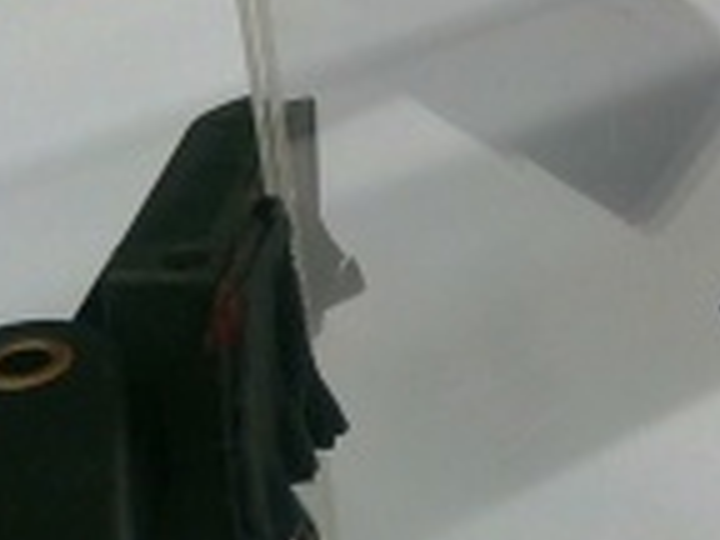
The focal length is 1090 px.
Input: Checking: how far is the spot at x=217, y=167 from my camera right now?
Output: 3.6 inches.
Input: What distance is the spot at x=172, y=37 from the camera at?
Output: 12.0 inches.
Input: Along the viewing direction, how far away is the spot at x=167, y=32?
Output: 12.0 inches.
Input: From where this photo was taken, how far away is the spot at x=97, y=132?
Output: 11.1 inches.
